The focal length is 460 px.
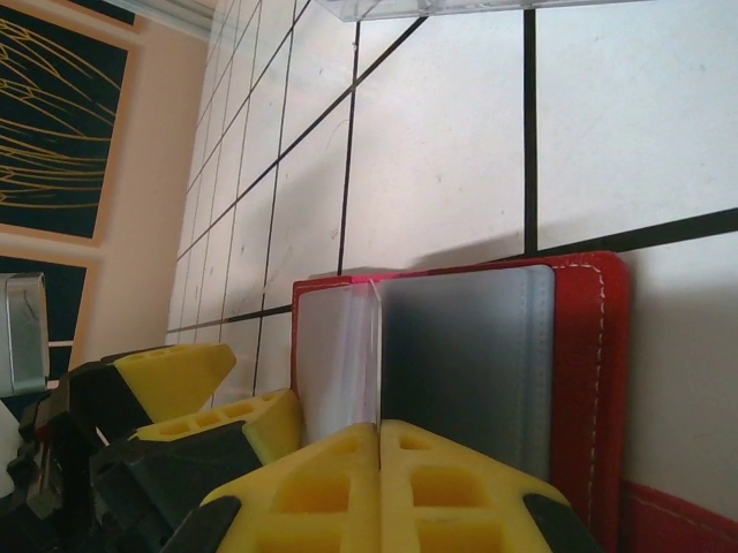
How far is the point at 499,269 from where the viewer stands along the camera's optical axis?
0.112m

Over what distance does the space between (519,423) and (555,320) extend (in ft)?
0.073

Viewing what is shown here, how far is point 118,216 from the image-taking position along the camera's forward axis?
2.207 ft

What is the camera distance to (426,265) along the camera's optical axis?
0.468ft

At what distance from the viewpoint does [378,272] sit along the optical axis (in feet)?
0.547

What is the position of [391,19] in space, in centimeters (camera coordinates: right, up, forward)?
(0.9, 10.9, 18.8)

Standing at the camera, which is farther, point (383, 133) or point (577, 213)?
point (383, 133)

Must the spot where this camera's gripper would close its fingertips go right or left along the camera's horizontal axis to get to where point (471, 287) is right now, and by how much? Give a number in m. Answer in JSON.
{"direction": "right", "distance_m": 0.022}

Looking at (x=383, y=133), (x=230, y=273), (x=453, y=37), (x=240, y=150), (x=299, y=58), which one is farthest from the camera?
(x=240, y=150)

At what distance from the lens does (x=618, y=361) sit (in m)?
0.082

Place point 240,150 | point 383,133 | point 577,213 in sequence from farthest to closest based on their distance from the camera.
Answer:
point 240,150
point 383,133
point 577,213

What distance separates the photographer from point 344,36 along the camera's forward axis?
0.755ft

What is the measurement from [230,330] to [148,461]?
0.655 ft

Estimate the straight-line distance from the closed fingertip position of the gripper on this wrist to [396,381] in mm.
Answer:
38

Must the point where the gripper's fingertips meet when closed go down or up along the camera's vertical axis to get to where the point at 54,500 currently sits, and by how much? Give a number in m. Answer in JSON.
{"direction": "down", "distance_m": 0.040}

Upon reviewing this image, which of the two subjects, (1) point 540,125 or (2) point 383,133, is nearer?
(1) point 540,125

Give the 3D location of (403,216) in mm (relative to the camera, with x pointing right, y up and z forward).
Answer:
(12, 23, 159)

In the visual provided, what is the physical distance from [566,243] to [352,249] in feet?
0.333

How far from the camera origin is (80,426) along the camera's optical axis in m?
0.194

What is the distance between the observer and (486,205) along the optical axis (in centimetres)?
12.4

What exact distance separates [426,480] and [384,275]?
8.8cm

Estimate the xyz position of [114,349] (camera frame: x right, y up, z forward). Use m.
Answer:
(-0.365, -0.098, 0.650)

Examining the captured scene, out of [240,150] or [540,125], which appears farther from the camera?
[240,150]

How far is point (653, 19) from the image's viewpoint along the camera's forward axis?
0.090 m

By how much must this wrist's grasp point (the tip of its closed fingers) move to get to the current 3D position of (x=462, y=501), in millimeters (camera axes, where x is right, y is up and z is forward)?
(13, 0, -22)

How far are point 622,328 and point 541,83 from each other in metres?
0.066
